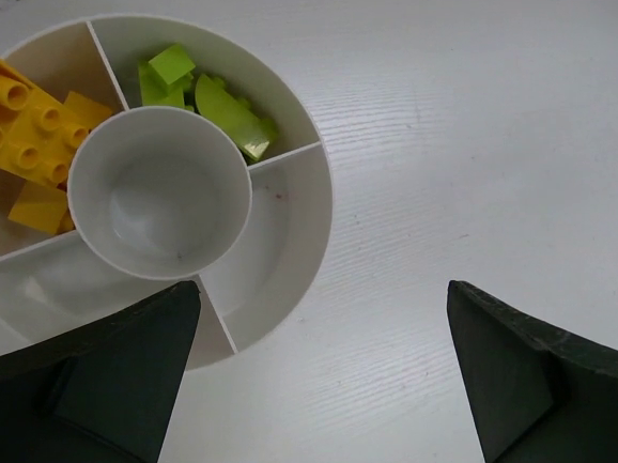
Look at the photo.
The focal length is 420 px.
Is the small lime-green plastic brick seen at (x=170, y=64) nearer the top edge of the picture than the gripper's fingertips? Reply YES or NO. YES.
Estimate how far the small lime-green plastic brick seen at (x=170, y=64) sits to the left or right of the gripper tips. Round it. Roughly 0.07 m to the left for the small lime-green plastic brick seen at (x=170, y=64).
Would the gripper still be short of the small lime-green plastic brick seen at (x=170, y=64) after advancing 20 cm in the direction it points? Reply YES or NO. NO
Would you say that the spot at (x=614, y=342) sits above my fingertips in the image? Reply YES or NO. NO.
